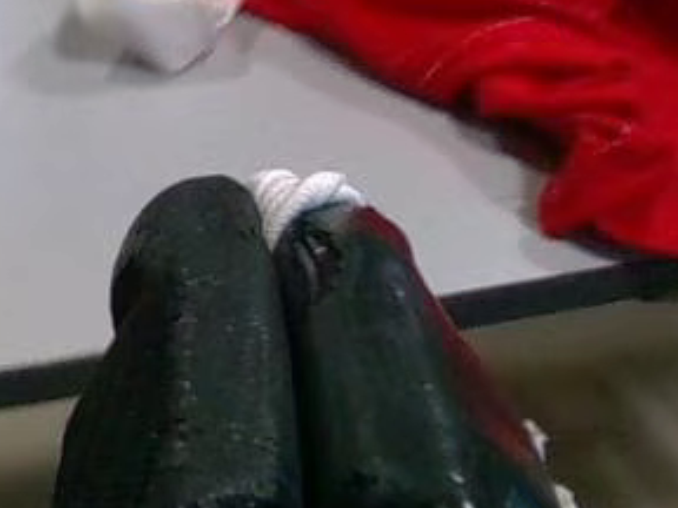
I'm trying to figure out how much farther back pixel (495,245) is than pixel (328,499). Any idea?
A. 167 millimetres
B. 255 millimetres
B. 255 millimetres
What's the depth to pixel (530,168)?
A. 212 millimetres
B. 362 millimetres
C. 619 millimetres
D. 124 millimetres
B. 362 millimetres
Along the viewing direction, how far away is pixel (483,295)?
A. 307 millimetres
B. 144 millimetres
A. 307 millimetres
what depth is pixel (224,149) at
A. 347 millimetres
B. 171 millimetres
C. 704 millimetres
A. 347 millimetres
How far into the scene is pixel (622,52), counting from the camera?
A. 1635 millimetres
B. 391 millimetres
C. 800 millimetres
B. 391 millimetres
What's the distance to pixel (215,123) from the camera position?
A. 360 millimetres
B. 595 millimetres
A. 360 millimetres
